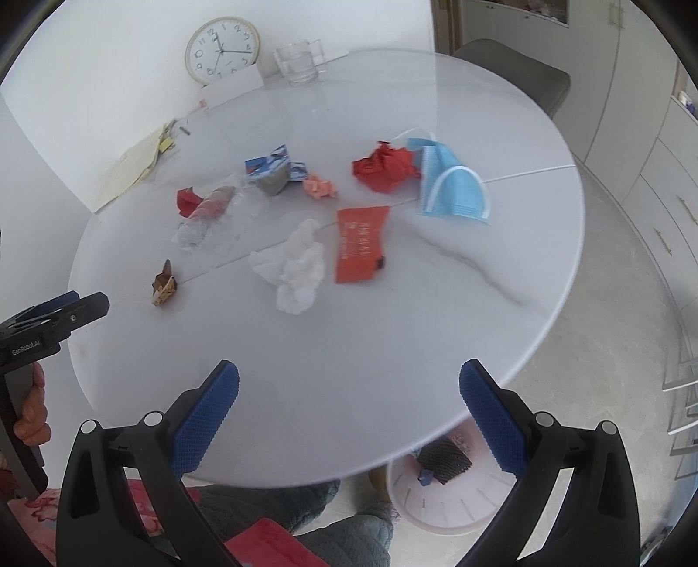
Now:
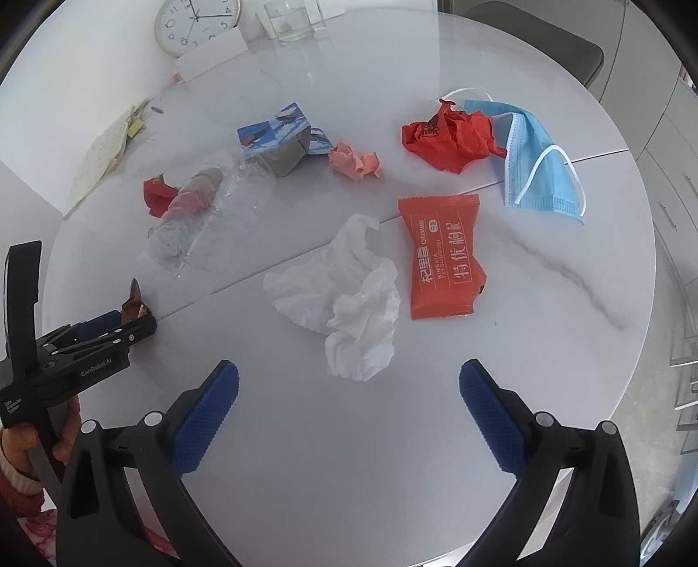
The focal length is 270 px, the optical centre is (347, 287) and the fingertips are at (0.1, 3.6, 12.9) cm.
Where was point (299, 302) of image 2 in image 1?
[267, 266]
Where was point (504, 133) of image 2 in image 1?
[419, 162]
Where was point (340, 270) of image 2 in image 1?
[291, 248]
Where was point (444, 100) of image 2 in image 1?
[382, 141]
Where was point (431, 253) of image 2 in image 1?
[347, 241]
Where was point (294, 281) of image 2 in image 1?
[266, 256]
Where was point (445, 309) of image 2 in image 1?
[353, 276]
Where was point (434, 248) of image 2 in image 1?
[350, 238]
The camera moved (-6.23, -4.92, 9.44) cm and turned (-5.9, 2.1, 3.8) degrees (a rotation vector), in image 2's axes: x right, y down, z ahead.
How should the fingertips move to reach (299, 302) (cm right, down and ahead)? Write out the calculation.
Match in image 1: (267, 266)
Lens distortion: small
With the camera's turn undone = (267, 266) rotated by (5.9, -2.1, -3.8) degrees = (253, 243)
Shift in y = 243 - 302 = -59 px
Pixels from centre = 243 - 287 = -44 px
Depth = (focal length * move down - pixels from centre * move ahead) / shift = (270 * (-4.92) - (-44) * 9.44) / (-59) = (-1328.4 - (-415.36)) / (-59) = -913.04 / (-59) = 15.5 cm
Right of the camera = (x - centre x) * depth / focal length = (299 - 347) * 15.5 / 270 = -2.8 cm
Down from the camera = (y - centre y) * depth / focal length = (302 - 287) * 15.5 / 270 = 0.9 cm
Offset = (right, down, depth) - fingertips = (-2.8, 0.9, 15.5) - (0.1, 3.6, 12.9) = (-2.9, -2.7, 2.6) cm
Is that point where the fingertips would close? no
